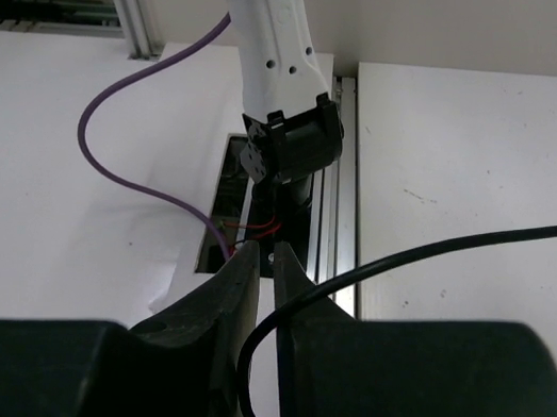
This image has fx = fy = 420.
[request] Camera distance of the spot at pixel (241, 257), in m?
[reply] 0.134
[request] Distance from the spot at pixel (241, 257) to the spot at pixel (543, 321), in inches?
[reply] 15.5
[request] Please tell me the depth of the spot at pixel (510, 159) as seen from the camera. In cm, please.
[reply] 53.0
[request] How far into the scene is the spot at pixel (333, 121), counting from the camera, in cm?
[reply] 35.7
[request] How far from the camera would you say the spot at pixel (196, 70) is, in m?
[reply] 0.633
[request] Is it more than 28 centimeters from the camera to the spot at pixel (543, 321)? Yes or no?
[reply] yes
